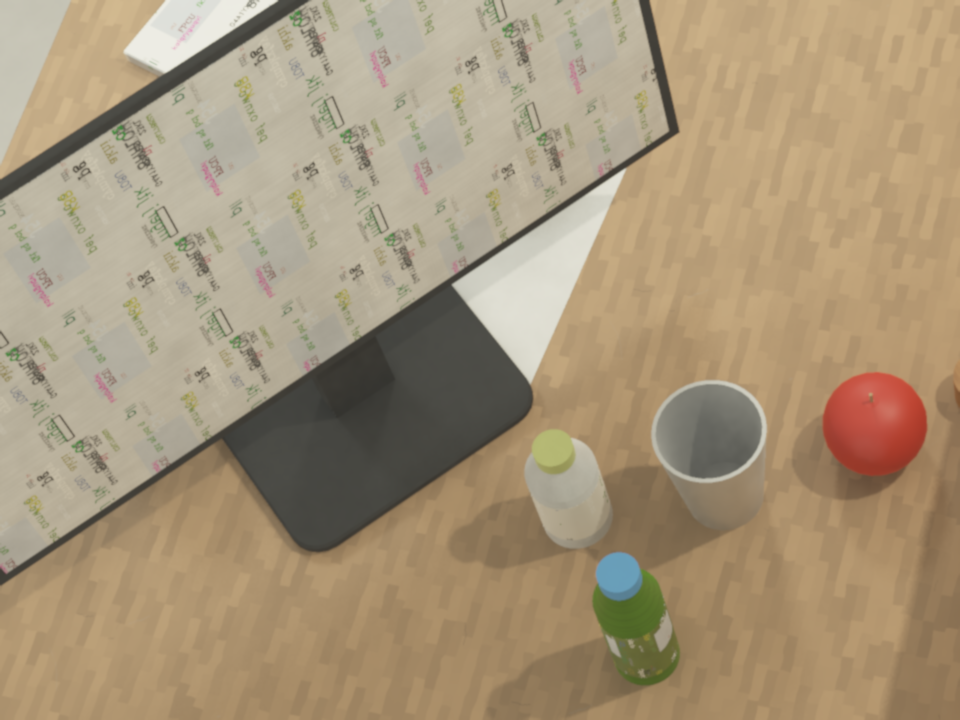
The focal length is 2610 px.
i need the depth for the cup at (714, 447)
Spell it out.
six feet
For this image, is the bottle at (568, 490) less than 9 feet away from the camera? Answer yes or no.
yes
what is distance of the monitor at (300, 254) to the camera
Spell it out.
six feet
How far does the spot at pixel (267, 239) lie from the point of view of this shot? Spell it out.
six feet
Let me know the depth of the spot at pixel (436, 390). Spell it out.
seven feet
